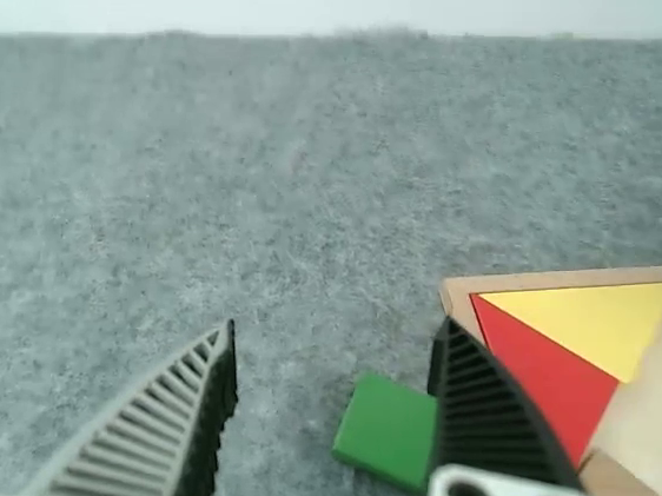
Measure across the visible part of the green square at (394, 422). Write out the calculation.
Real size ≈ 3.3 cm
Edges: (374, 474), (409, 388)
Apparent size = √((409 - 374)² + (474 - 388)²) = 93 px
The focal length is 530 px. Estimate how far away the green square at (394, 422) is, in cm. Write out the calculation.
Distance = focal length × real size / apparent size = 530 × 3.3 / 93 = 18.8 cm
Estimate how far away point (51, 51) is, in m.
0.32
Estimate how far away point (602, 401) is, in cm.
19.6
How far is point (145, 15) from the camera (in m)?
0.34
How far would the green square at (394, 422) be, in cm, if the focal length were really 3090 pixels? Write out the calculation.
Distance = focal length × real size / apparent size = 3090 × 3.3 / 93 = 109.6 cm
